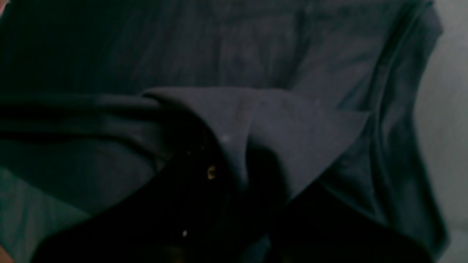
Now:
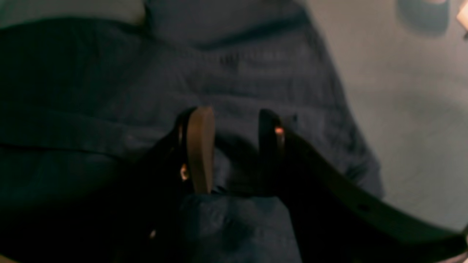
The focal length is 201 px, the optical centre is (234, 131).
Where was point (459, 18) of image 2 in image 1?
out of view
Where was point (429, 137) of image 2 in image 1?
out of view
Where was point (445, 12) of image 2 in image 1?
out of view
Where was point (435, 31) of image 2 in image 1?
out of view
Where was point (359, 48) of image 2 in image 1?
out of view
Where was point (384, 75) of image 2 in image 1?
out of view
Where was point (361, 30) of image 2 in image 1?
out of view
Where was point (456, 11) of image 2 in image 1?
out of view
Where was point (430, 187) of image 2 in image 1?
out of view
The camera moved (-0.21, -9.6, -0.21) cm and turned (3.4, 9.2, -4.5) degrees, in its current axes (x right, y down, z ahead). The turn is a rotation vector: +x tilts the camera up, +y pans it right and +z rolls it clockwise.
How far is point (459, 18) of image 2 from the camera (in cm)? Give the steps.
Match in image 1: out of view, so can't triangulate
Depth by eye ~ 20.1 cm
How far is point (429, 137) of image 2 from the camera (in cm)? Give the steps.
Match in image 1: out of view, so can't triangulate
Depth by eye ~ 17.4 cm
